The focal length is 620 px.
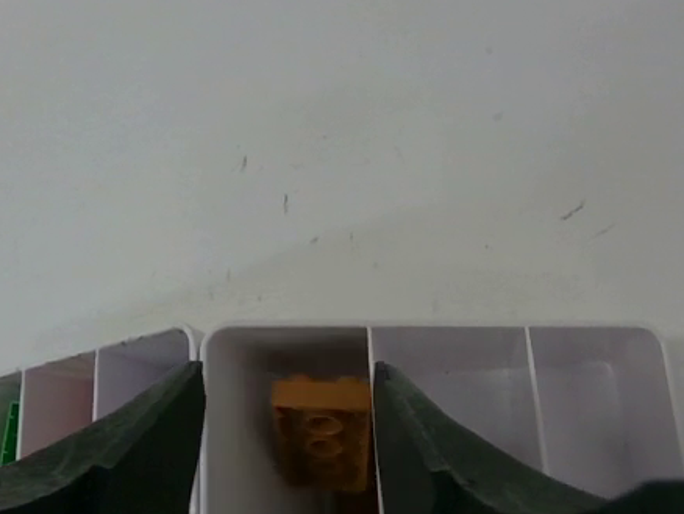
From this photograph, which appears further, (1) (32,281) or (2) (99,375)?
(1) (32,281)

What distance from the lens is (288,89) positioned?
365 mm

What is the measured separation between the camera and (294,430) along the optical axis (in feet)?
0.640

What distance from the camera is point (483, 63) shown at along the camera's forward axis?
344mm

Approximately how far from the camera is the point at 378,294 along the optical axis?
316mm

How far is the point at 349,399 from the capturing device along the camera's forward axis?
0.184m

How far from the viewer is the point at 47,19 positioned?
16.70 inches

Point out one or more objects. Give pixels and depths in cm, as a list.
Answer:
- thin-walled white tray (452,339): 22.1 cm
- orange brick (319,427): 19.2 cm

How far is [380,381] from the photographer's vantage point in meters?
0.131

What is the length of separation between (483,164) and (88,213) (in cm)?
23.3

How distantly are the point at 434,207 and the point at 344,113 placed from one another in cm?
7.8

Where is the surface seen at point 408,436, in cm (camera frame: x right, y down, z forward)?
(1.0, 2.8, 9.6)

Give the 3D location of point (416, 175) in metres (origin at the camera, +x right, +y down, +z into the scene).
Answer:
(0.039, -0.043, 0.332)

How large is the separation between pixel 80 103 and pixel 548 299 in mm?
310

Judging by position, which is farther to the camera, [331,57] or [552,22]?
[331,57]

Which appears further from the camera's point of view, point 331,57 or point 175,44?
point 175,44

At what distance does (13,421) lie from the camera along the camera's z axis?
0.272 m

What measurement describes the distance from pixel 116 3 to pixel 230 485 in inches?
14.00
